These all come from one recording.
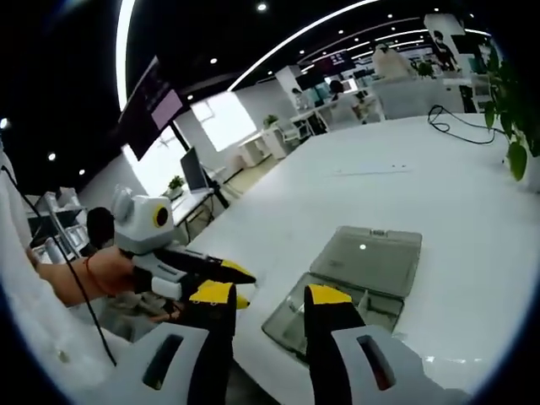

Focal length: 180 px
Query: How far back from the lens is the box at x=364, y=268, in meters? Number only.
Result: 0.23
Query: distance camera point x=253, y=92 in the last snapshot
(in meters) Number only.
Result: 5.17
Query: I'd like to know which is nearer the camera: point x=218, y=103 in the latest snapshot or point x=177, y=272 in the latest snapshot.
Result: point x=177, y=272 in the latest snapshot
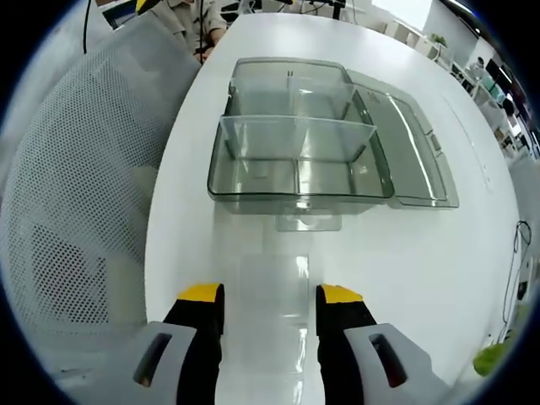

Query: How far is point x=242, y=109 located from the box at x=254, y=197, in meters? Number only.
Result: 0.11
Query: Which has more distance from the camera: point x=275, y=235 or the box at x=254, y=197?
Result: point x=275, y=235
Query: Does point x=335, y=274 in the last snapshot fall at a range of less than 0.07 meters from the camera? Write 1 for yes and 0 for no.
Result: 0
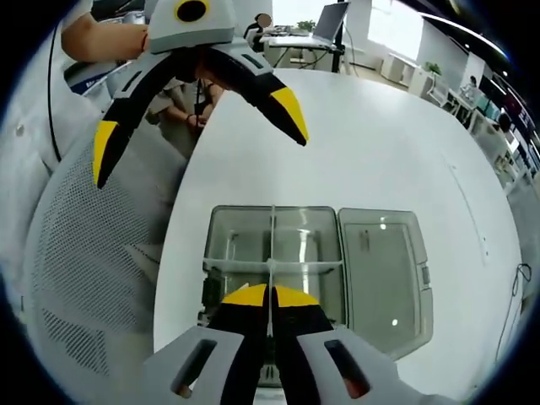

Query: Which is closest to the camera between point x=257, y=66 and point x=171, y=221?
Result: point x=257, y=66
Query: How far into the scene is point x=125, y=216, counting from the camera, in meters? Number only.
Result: 0.17
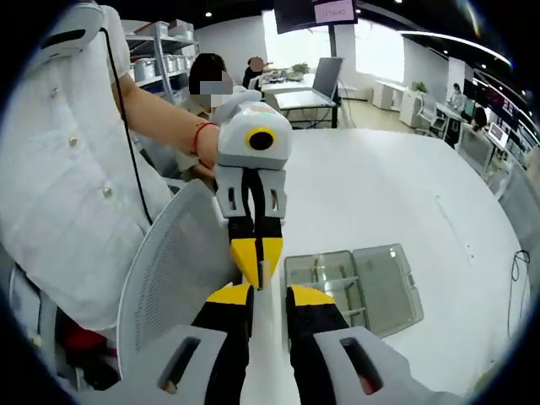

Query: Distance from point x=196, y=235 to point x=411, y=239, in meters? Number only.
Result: 0.45
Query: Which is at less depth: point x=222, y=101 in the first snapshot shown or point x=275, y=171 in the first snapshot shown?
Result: point x=275, y=171 in the first snapshot shown
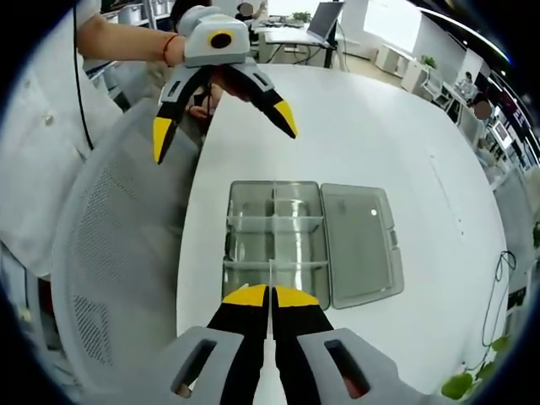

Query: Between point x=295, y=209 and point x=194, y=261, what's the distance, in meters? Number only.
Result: 0.16
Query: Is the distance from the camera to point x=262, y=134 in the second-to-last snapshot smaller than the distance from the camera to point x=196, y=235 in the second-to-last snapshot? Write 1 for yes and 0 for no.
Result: 1
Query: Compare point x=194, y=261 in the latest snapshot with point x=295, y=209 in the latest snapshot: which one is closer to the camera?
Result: point x=194, y=261 in the latest snapshot
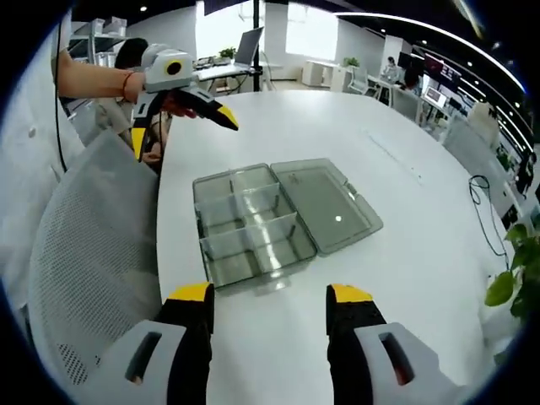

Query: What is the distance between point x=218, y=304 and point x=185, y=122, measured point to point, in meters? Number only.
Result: 0.54
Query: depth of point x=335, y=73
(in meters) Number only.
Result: 2.90
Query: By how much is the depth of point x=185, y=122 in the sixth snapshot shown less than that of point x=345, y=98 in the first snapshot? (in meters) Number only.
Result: 1.13
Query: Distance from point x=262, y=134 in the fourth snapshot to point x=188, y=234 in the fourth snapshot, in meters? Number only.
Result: 0.21
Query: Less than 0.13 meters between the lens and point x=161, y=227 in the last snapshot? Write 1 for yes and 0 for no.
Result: 0
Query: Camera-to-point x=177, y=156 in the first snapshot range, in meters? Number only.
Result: 4.18
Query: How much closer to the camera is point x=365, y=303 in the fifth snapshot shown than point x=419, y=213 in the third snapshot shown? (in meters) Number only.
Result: 0.03
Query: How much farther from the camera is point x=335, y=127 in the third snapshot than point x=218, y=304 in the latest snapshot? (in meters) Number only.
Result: 0.12
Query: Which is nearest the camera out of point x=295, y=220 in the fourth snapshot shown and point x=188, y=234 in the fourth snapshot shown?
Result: point x=188, y=234 in the fourth snapshot shown
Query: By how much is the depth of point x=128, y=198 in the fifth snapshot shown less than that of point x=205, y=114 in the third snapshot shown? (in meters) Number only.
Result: 0.48
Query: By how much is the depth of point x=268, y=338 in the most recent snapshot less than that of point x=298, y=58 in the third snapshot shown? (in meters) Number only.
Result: 2.55
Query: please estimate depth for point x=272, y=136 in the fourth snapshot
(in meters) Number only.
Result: 0.15
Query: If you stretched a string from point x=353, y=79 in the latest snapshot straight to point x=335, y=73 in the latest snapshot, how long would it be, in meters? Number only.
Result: 0.56
